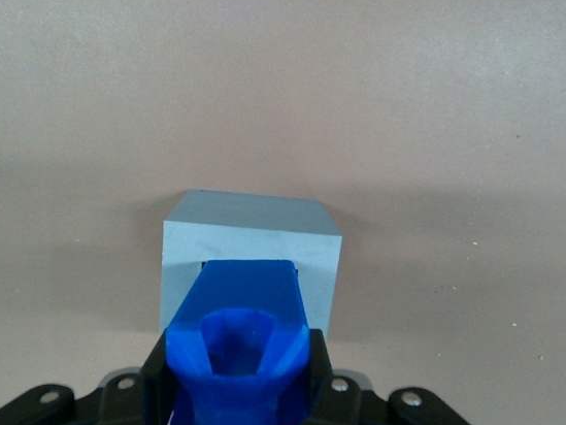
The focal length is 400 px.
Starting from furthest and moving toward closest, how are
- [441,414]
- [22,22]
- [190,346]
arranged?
1. [22,22]
2. [190,346]
3. [441,414]

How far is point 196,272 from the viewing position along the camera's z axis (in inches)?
8.00

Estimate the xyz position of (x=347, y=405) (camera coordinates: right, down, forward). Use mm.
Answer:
(16, 47, 98)

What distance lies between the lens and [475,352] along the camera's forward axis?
1.055ft

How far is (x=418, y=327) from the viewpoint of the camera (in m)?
0.312

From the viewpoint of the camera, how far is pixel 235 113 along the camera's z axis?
0.261 metres

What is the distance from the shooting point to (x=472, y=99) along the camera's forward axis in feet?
0.885

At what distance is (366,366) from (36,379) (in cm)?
25.5

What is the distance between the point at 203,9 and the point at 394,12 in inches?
4.77

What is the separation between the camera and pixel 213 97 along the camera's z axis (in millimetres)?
257

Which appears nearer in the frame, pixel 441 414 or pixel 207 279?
pixel 441 414

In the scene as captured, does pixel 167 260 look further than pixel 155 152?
No

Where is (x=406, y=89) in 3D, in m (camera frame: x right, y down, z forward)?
(0.083, -0.082, 0.265)

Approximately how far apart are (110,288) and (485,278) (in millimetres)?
279

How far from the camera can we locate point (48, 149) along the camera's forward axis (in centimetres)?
25.7

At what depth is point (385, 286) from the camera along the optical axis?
0.987 ft

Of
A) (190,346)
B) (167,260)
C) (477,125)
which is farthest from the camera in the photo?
(477,125)

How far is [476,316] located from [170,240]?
24.6 cm

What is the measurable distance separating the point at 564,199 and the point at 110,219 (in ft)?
1.072

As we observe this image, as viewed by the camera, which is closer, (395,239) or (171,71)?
(171,71)

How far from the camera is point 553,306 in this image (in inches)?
12.43

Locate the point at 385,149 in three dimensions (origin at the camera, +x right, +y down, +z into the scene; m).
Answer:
(0.070, -0.044, 0.274)

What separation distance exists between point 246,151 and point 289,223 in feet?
0.247
